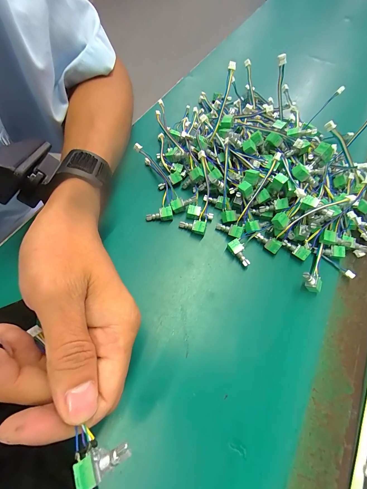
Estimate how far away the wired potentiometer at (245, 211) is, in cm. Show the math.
Endpoints: (277, 152), (243, 265)
Actual span: about 12.1 cm
Span in pixels = sqrt((277 - 243)^2 + (265 - 152)^2) = 118 px
Focal length: about 220 px
Depth = focal length * actual span / span in pixels = 220 * 12.1 / 118 = 22.6 cm
